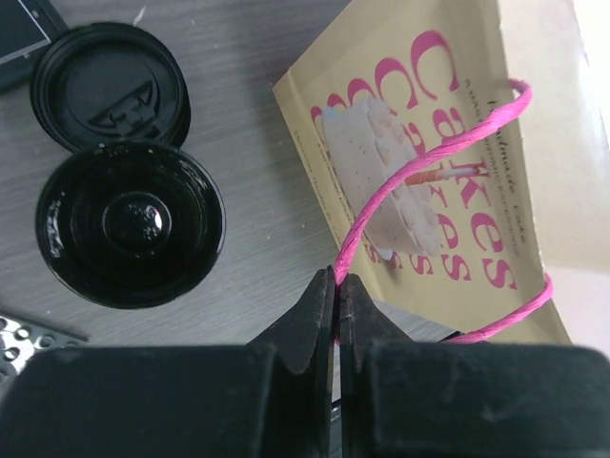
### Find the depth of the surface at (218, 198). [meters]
About 0.230 m.

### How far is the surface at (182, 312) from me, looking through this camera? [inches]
Somewhere near 13.9 in.

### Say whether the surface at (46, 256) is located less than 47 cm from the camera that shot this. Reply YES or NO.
YES

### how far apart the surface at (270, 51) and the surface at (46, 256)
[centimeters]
Around 26.0 cm.

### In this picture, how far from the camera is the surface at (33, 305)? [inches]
I'd say 12.5 in.

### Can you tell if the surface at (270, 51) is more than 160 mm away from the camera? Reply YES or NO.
YES

